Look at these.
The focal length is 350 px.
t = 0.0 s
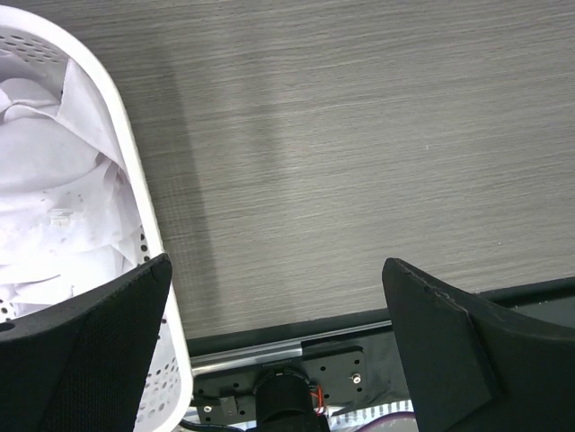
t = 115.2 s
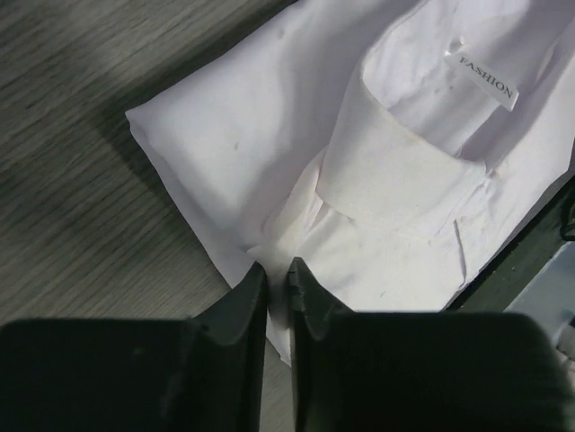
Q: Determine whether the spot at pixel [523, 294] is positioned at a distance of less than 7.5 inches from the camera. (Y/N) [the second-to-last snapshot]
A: N
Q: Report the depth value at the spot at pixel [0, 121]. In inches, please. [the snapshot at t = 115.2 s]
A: 4.0 inches
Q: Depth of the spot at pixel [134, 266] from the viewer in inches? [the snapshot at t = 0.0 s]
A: 12.4 inches
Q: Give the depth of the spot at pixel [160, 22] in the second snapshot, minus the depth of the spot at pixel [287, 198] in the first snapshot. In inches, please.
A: -9.3 inches
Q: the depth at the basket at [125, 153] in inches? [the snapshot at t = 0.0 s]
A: 9.5 inches
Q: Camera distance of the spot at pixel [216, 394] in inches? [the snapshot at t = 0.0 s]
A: 16.0 inches
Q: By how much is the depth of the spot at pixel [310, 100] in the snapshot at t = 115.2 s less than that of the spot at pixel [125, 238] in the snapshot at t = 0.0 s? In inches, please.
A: 6.2 inches
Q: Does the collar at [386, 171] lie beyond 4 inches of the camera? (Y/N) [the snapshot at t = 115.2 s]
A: Y
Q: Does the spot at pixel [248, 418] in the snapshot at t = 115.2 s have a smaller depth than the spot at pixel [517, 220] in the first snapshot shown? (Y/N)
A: Y
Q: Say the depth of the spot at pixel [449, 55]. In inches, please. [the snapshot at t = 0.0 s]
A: 12.9 inches
